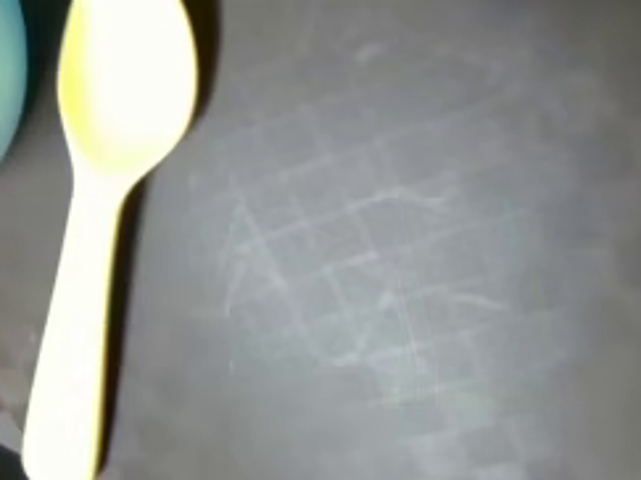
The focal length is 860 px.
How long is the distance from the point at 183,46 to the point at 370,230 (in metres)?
0.059

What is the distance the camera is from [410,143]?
188mm

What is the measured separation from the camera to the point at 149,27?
18.8 centimetres

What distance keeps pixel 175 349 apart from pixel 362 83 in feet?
0.298

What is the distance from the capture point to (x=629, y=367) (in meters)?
0.193

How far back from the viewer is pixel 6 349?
250 millimetres

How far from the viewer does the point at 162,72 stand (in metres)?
0.193

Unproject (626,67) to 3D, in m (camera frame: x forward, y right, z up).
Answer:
(0.167, 0.062, 0.035)

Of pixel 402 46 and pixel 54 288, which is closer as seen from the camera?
pixel 402 46

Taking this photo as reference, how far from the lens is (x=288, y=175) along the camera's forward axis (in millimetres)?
201

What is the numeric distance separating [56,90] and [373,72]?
7.3cm

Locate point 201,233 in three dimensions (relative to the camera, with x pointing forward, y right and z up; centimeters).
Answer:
(21.5, -2.9, 0.2)

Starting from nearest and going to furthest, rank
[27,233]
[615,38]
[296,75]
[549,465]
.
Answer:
[615,38] → [296,75] → [549,465] → [27,233]

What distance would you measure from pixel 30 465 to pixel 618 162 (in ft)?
0.613

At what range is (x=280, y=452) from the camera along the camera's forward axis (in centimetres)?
23.5

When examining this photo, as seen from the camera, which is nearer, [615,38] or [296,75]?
[615,38]

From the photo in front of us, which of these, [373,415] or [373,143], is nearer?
[373,143]

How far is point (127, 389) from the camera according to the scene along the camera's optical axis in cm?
24.2

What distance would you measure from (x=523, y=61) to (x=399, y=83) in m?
0.027

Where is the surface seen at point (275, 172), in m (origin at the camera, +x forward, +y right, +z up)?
(0.202, -0.010, 0.016)

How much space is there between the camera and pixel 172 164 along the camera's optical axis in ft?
0.687

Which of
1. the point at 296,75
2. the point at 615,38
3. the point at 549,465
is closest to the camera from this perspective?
the point at 615,38

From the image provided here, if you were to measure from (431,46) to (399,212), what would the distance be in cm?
3.9
